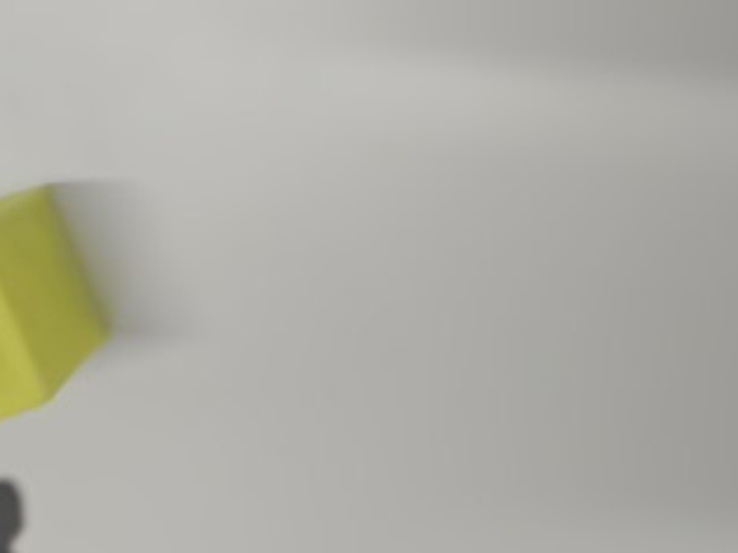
<question>Looking at this photo, what's the depth of the spot at (697, 408)? Round it.</question>
<answer>38 centimetres</answer>
<question>What distance separates the spot at (443, 357) from the camera? Round it.</question>
<answer>39 centimetres</answer>
<question>What's the distance from my viewpoint to the spot at (668, 458)? Round it.</question>
<answer>39 centimetres</answer>
<question>Estimate, in the real 3D scene, the distance from the spot at (697, 408) to the spot at (148, 282). Round it.</question>
<answer>18 centimetres</answer>
<question>For the log: distance between the spot at (668, 458) and the spot at (197, 228)? Round it.</question>
<answer>17 centimetres</answer>
<question>What depth does the camera see the spot at (615, 542) at? Round it.</question>
<answer>40 centimetres</answer>
<question>Distance from the spot at (443, 357) to the spot at (633, 526)? Round it.</question>
<answer>9 centimetres</answer>
